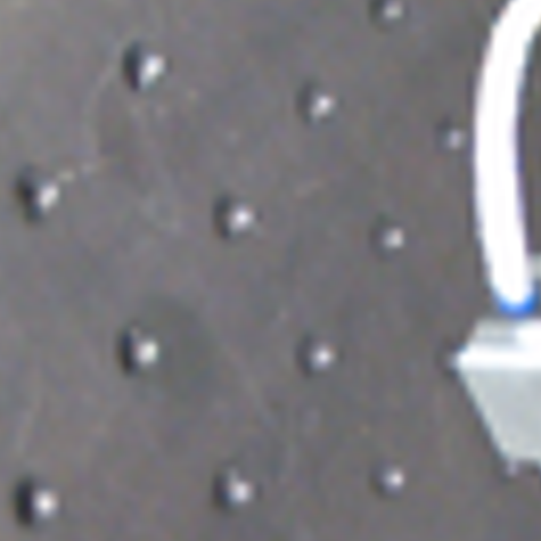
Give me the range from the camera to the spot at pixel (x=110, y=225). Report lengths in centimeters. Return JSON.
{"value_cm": 13.4}

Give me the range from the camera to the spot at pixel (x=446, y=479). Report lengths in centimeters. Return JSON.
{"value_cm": 17.0}

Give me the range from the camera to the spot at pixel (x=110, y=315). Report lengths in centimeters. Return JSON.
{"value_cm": 13.3}

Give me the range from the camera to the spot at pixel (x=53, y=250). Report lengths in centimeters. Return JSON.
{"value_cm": 12.9}

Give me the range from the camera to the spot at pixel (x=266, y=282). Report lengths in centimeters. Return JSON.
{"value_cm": 14.9}

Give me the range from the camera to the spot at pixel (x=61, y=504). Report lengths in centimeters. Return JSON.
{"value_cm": 12.6}

